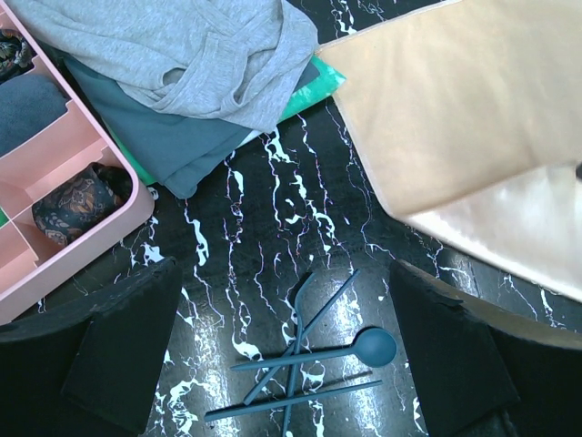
Check whether the pink tray located at <65, 159> sits less than 91 cm away from the jaw tips.
Yes

Check whether the green cloth located at <330, 77> sits less than 14 cm away from the jaw tips.
No

Check whether the grey cloth located at <227, 59> sits less than 13 cm away from the jaw tips.
No

